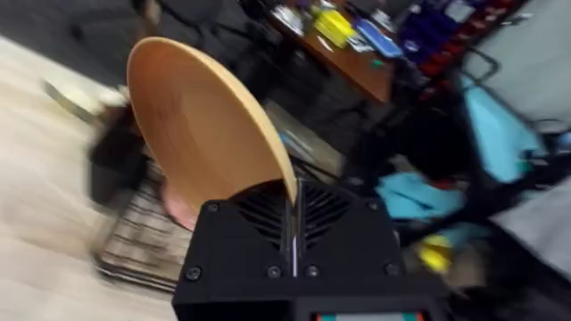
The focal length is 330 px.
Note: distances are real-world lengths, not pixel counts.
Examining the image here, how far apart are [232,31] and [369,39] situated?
1.085 m

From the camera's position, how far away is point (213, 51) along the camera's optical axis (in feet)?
7.471

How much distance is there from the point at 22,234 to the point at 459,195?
2.332 m

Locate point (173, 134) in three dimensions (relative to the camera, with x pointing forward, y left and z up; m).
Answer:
(0.253, 0.090, 0.017)

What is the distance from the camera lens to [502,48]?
2227 mm

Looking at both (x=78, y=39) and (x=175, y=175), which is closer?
(x=175, y=175)

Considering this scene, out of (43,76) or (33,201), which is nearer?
(33,201)

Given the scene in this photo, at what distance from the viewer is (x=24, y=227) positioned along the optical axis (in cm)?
42.8

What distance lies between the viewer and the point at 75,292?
1.365ft

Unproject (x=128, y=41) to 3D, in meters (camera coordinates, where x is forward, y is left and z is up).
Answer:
(1.963, 0.966, 0.691)

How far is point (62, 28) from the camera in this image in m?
1.760

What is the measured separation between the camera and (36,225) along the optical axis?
1.431ft

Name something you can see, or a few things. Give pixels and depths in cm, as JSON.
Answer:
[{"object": "rack", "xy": [134, 241], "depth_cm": 48.8}, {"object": "plate", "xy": [205, 134], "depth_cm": 23.9}]

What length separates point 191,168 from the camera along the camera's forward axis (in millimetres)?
264

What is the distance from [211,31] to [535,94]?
2.383 m

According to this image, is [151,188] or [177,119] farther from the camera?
[151,188]

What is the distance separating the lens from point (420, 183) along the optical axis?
208.4cm

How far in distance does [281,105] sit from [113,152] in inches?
79.81
